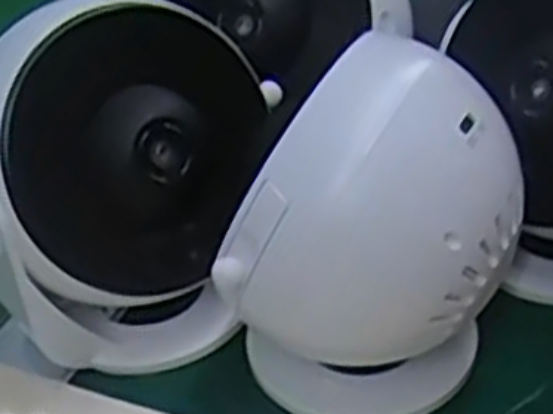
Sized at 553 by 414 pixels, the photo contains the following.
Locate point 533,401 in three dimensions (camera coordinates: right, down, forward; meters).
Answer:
(0.092, 0.070, 0.358)

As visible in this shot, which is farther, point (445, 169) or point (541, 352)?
point (541, 352)

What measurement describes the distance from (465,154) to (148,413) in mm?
149

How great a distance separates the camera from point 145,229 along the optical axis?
1.170ft

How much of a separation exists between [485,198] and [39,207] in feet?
0.468

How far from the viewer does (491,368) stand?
0.371 meters

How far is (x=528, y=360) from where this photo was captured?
0.375 m

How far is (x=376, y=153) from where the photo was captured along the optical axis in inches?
11.88

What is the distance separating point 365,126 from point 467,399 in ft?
0.385

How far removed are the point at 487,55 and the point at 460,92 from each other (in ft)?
0.261

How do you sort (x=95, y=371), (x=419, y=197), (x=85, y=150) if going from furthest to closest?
(x=95, y=371)
(x=85, y=150)
(x=419, y=197)

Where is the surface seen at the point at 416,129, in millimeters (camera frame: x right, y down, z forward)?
(41, -23, 301)

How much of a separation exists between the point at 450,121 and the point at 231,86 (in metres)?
0.099

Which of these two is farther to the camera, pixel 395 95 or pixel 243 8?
pixel 243 8

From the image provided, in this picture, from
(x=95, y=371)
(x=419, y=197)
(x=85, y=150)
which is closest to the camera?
(x=419, y=197)

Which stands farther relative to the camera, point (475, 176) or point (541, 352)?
point (541, 352)

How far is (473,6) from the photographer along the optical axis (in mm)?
388

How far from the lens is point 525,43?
0.372m

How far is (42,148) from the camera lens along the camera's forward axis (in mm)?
338

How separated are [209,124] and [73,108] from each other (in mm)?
47

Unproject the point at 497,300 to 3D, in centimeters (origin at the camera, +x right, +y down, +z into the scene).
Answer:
(8.7, 3.7, 39.7)

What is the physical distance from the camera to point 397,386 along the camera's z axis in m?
0.362

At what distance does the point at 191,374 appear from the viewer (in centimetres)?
37.8
